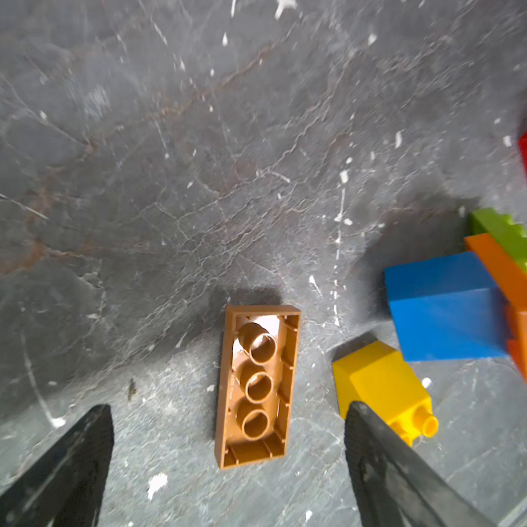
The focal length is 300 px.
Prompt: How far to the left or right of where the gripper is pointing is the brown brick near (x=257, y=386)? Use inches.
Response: 0.5 in to the right

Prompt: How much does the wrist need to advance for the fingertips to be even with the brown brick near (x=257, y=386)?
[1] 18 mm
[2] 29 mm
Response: 2

